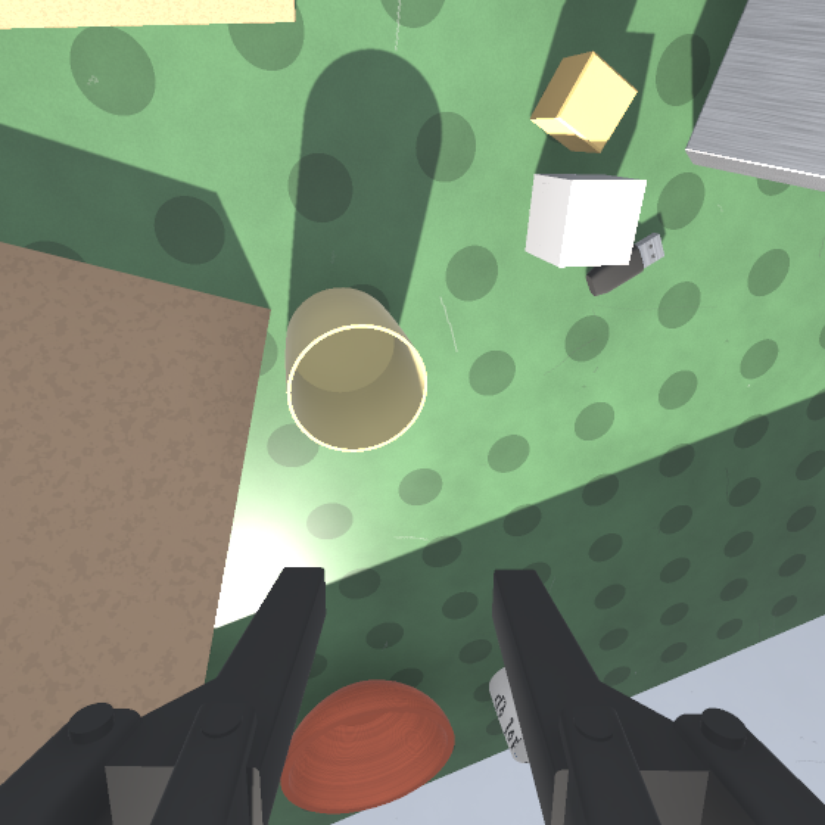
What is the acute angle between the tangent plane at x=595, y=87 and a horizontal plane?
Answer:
0 degrees
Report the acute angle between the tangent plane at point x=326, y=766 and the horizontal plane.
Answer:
51 degrees
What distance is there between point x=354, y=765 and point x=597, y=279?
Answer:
36.3 centimeters
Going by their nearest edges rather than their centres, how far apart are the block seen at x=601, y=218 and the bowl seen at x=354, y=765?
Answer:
26.5 centimeters
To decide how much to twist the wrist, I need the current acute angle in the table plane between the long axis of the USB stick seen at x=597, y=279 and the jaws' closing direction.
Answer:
29 degrees
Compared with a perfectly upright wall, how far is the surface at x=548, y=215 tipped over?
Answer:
0 degrees
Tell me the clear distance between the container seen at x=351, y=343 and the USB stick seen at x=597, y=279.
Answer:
9.6 centimeters
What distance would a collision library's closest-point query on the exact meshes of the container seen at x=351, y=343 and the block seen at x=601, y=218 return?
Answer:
6.8 centimeters
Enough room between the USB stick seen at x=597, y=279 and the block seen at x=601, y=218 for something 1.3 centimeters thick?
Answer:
Nope
